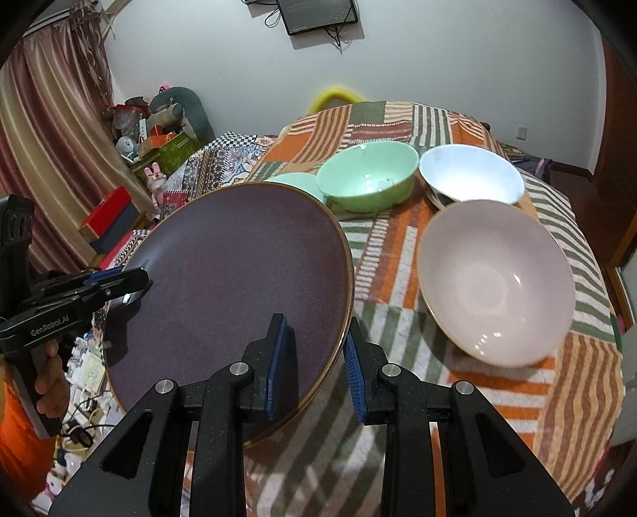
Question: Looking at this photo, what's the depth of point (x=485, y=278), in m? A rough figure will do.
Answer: 0.20 m.

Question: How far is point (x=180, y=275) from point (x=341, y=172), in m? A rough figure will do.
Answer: 0.28 m.

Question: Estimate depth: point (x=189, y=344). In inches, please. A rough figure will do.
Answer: 5 in.

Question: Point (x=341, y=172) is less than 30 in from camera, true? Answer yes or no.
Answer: Yes.

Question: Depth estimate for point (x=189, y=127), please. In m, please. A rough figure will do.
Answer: 1.32 m.

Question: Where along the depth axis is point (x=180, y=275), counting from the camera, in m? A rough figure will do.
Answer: 0.17 m.

